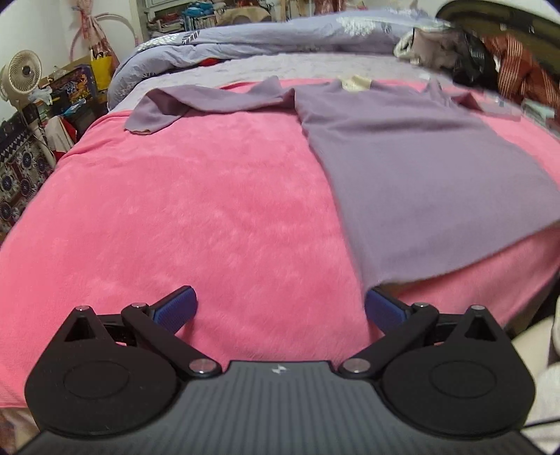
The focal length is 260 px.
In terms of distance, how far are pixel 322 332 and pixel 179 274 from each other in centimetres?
9.8

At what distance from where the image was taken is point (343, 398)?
0.162 feet

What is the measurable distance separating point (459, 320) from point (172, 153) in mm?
330

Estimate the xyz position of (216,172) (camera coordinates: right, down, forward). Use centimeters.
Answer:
(-6.6, -5.7, 25.6)

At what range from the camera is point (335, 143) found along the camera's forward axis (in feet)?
0.92

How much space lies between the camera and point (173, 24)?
1.98 m

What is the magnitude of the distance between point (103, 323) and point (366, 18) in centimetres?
146.4

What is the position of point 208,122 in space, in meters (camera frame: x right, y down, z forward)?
(-0.116, -0.167, 0.375)

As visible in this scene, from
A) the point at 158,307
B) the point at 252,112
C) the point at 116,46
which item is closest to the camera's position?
the point at 158,307

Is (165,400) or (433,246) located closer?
(165,400)

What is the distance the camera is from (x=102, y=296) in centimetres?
14.9

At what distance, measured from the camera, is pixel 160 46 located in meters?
0.80

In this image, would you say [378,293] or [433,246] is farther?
[433,246]

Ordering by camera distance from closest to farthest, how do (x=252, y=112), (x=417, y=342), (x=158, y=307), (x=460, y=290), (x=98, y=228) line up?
1. (x=417, y=342)
2. (x=158, y=307)
3. (x=460, y=290)
4. (x=98, y=228)
5. (x=252, y=112)

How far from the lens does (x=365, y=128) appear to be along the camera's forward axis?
31.4cm

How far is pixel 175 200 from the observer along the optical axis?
22.4 centimetres

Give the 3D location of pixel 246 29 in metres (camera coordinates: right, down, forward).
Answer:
(-0.151, -0.838, 0.861)

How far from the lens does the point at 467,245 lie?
0.17 m

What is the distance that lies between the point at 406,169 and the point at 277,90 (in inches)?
12.34

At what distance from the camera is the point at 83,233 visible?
19.3cm

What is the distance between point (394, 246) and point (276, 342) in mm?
102

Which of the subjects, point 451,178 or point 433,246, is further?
point 451,178

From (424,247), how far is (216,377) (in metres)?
0.17
